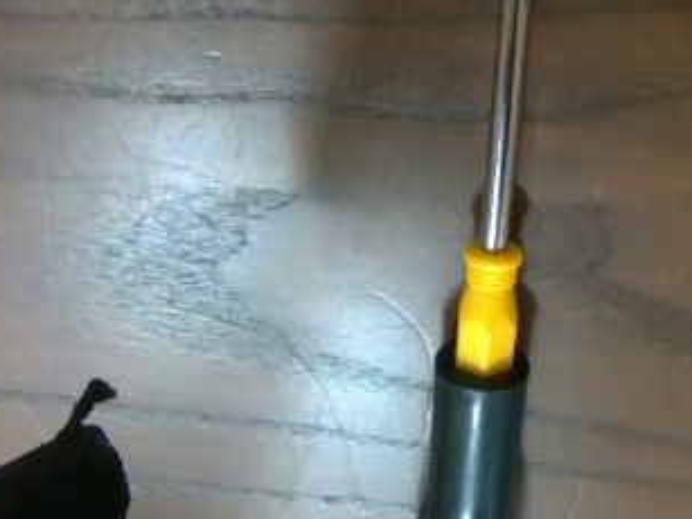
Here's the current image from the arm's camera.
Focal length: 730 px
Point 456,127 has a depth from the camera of 0.126 m.
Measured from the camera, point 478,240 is 0.129 m away.
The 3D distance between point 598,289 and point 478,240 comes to 0.028 m.
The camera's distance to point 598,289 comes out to 0.137 m.
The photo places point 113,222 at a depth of 0.145 m.
